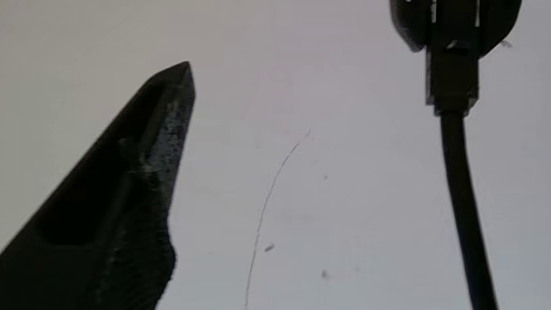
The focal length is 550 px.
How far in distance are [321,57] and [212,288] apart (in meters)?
0.209

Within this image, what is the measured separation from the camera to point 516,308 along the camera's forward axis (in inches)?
17.40

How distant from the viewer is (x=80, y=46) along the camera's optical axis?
17.88 inches

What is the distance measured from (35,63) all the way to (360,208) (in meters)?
0.283

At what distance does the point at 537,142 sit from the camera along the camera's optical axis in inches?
18.69

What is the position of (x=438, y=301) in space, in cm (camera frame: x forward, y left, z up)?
(43.7, -13.0, -11.7)

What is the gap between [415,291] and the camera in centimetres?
43.7

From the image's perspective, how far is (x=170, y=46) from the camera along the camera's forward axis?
0.460 metres

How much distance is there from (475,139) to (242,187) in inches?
8.17

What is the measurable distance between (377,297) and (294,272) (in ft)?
0.224

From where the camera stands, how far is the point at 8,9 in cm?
45.5

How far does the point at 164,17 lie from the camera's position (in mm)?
466

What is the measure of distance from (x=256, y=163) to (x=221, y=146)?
0.031 meters

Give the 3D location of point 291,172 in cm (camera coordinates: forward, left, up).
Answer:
(44.8, -1.4, -1.4)

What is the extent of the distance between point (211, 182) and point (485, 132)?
242 mm

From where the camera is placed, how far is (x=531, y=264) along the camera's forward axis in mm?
451

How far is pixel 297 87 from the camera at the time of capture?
1.523 feet

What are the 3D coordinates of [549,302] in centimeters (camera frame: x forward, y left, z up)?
(44.6, -22.8, -12.4)
